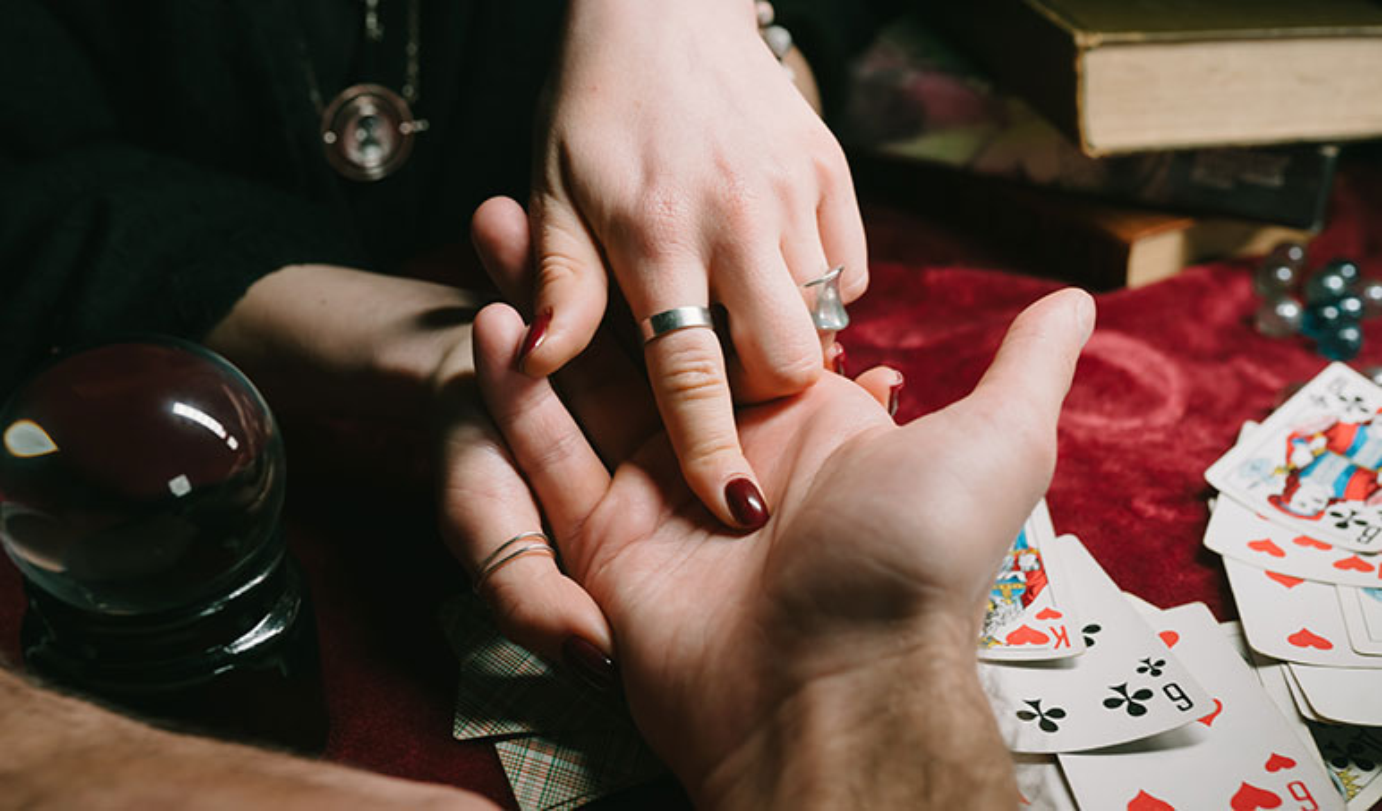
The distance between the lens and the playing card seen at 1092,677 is 409mm.
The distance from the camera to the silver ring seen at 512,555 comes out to 400mm.
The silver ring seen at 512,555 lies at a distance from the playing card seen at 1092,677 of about 168mm.
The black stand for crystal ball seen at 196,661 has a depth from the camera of 358mm.
